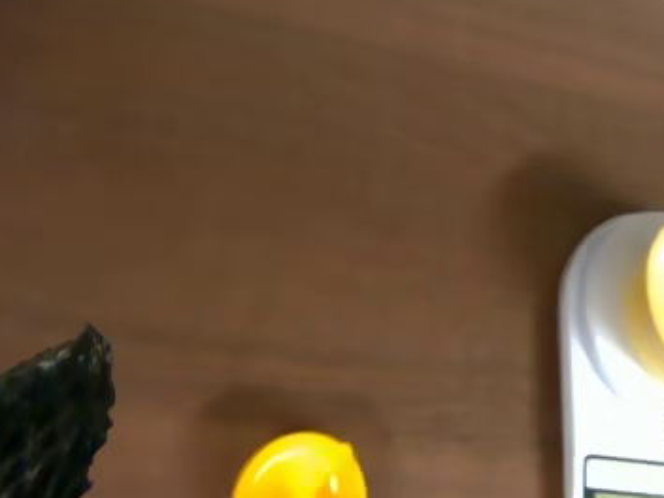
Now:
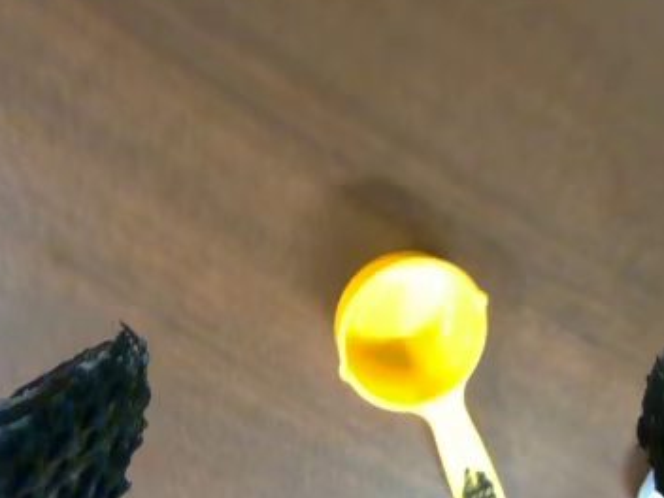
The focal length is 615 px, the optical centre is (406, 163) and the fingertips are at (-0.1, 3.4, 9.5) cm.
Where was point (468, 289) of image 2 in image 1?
[334, 446]
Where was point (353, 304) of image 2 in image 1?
out of view
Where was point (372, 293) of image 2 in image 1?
[258, 483]
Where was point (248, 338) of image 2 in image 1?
out of view
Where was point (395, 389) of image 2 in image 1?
out of view
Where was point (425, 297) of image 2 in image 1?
[304, 468]
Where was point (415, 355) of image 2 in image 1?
out of view
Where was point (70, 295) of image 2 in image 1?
out of view
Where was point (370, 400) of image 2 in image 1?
out of view
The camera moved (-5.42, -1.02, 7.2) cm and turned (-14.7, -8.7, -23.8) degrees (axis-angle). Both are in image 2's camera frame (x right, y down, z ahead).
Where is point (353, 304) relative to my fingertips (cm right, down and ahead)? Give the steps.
Match in image 1: out of view, so can't triangulate
Depth ≈ 26.0 cm
Right of the camera = (x - centre x) × depth / focal length = (353 - 406) × 26.0 / 615 = -2.2 cm
Down from the camera = (y - centre y) × depth / focal length = (304 - 163) × 26.0 / 615 = 6.0 cm
From the fingertips = (right, down, depth) - fingertips = (-2.2, 6.0, 26.0) - (-0.1, 3.4, 9.5) = (-2.1, 2.6, 16.5) cm
Is that point where the fingertips would close? no
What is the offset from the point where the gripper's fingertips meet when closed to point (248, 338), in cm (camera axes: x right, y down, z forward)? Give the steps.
Match in image 1: out of view, so can't triangulate
Depth ≈ 27.3 cm
Right of the camera = (x - centre x) × depth / focal length = (248 - 406) × 27.3 / 615 = -7.0 cm
Down from the camera = (y - centre y) × depth / focal length = (338 - 163) × 27.3 / 615 = 7.8 cm
From the fingertips = (right, down, depth) - fingertips = (-7.0, 7.8, 27.3) - (-0.1, 3.4, 9.5) = (-6.9, 4.4, 17.8) cm
Is that point where the fingertips would close? no
